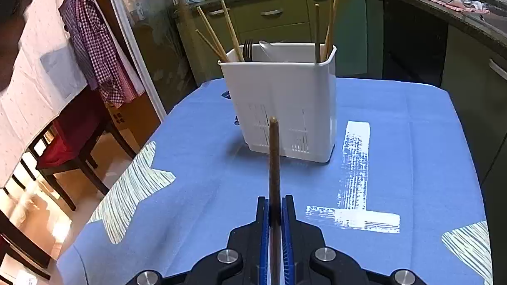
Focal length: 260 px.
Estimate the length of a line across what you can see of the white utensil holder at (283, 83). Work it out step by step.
True span ≈ 14.0 cm
Edges: (232, 102), (335, 103)
Span in pixels = √((335 - 232)² + (103 - 102)²) = 103 px
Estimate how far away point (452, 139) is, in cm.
35.2
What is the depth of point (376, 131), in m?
0.402
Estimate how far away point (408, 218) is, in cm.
27.5
